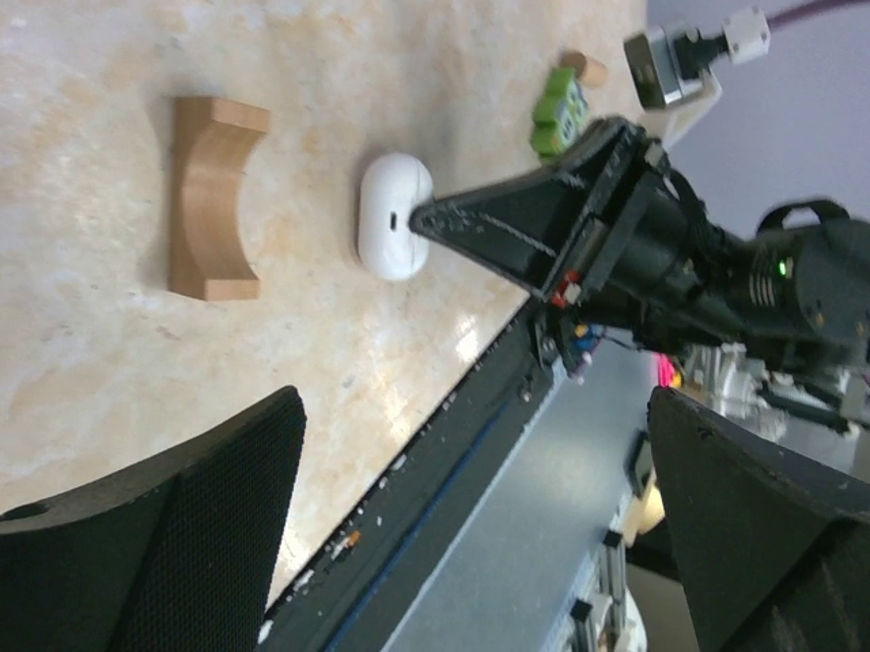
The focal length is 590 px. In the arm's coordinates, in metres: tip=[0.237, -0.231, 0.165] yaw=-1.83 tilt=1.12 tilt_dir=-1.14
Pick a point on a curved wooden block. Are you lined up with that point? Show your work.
Curved wooden block: pixel (220, 125)
Spot straight below the gripper: (145, 321)
Error right in the image ~ 0.023 m
Error up in the image ~ 0.073 m
Image right, in the arm's axes = (cos(yaw), sin(yaw)) = (cos(-1.83), sin(-1.83)) = (-0.256, -0.967)
Image up, in the arm's axes = (-sin(yaw), cos(yaw)) = (0.967, -0.256)
Move = error right * image right + error up * image up = 0.023 * (-0.256, -0.967) + 0.073 * (0.967, -0.256) = (0.065, -0.041) m
Target = tip + move = (0.237, -0.231) + (0.065, -0.041) = (0.302, -0.272) m
Length of the move = sqrt(0.065**2 + (-0.041)**2) = 0.077 m
Lined up (within 0.02 m)? 0.077 >= 0.02, so no
